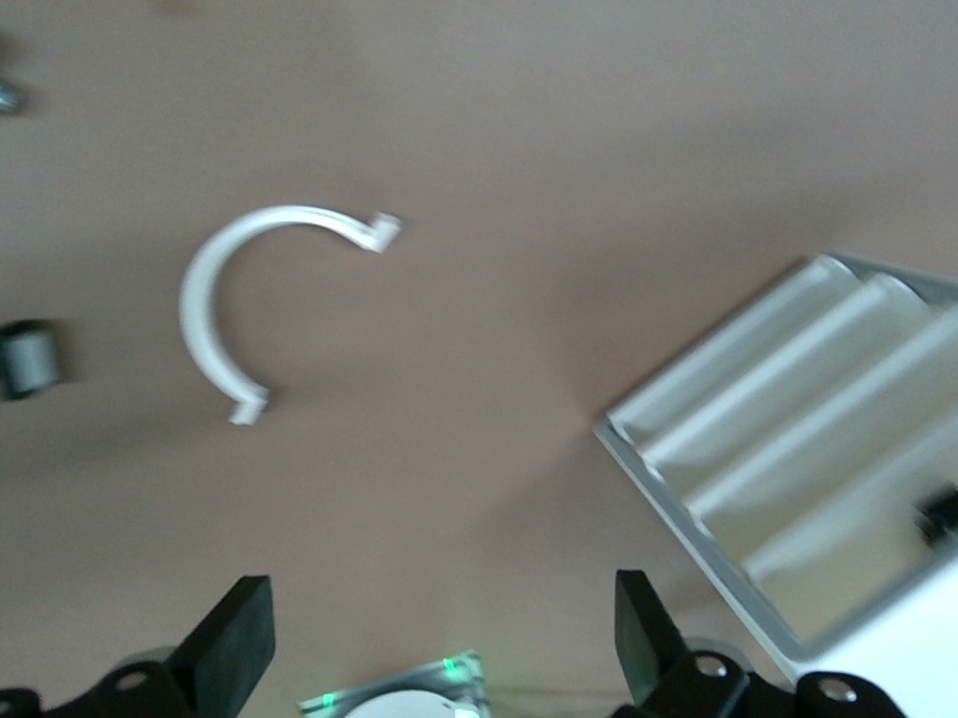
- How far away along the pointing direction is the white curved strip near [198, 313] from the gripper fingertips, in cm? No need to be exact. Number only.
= 26
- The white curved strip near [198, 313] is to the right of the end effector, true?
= nope
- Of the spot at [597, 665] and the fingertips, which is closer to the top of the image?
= the fingertips
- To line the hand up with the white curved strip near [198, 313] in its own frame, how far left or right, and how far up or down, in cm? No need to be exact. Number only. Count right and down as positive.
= -20, -8
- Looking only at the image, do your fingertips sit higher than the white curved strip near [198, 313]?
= nope
